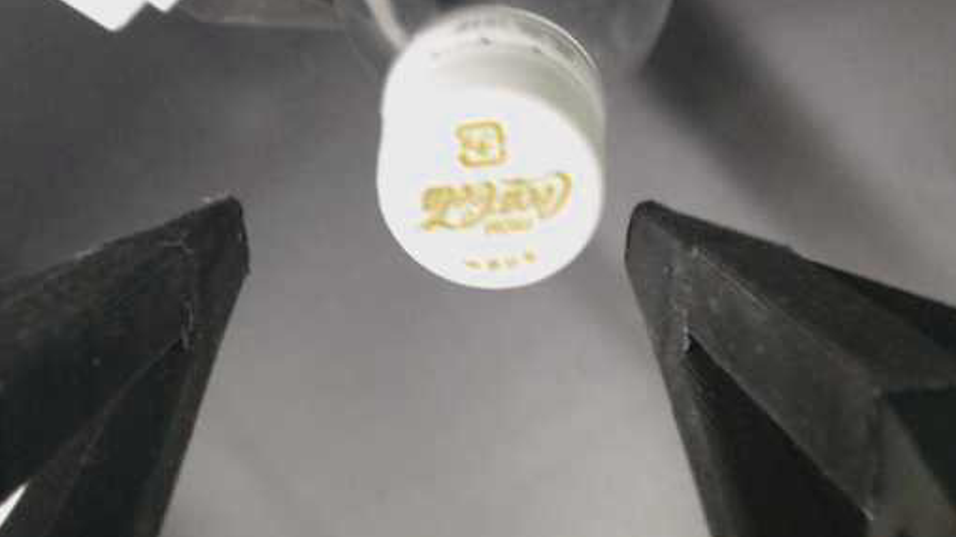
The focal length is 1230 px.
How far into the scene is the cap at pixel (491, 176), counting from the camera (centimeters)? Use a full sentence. The range from the camera to the cap at pixel (491, 176) is 16.1 cm.
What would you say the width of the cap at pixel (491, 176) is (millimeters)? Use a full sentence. The real-world width of the cap at pixel (491, 176) is close to 29 mm.
